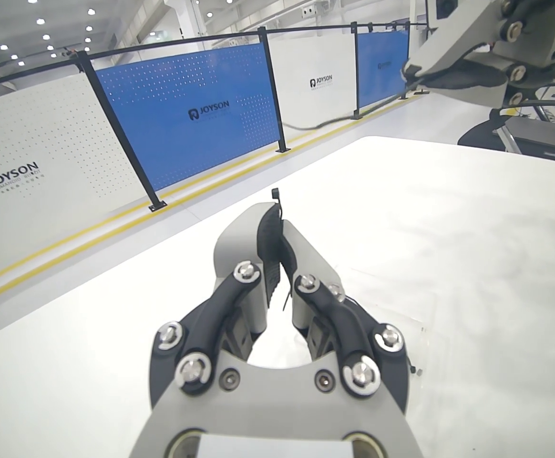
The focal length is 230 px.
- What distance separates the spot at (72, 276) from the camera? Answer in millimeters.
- 1368 millimeters
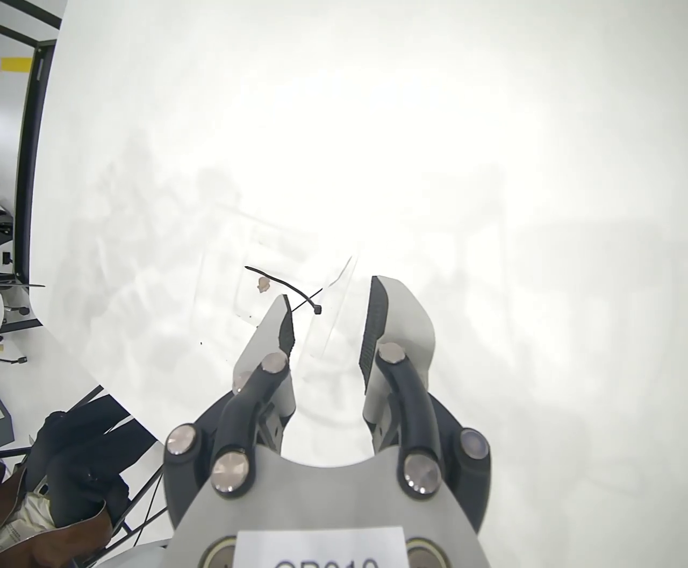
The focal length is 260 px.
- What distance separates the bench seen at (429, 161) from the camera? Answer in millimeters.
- 158 millimeters
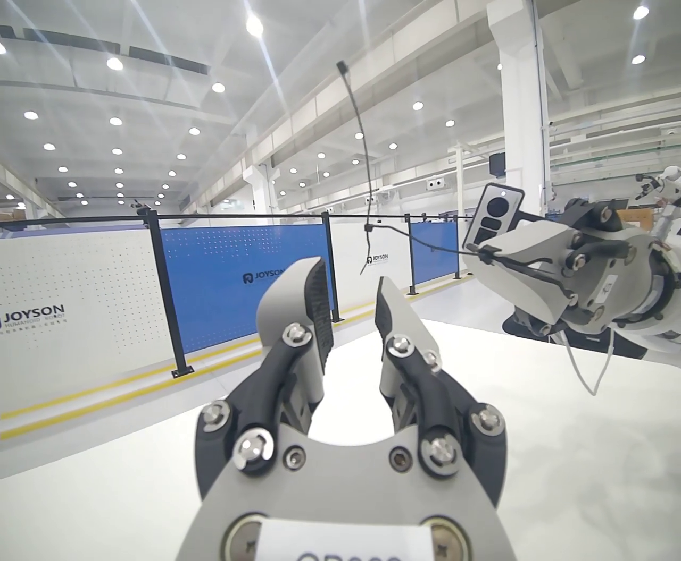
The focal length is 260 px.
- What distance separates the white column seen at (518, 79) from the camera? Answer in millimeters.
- 3891 millimeters
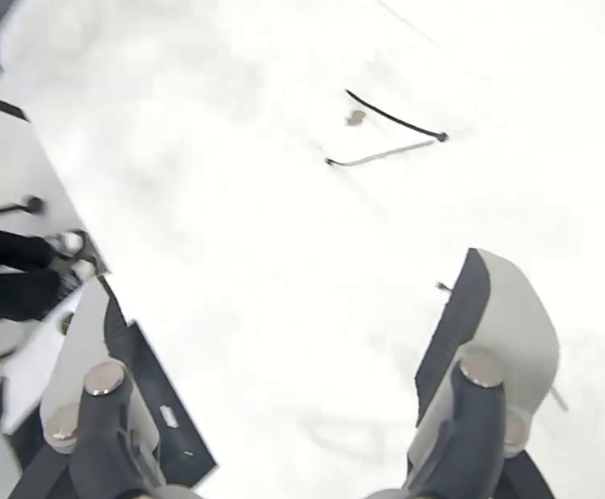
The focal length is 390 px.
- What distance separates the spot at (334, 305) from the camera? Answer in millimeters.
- 272 millimeters
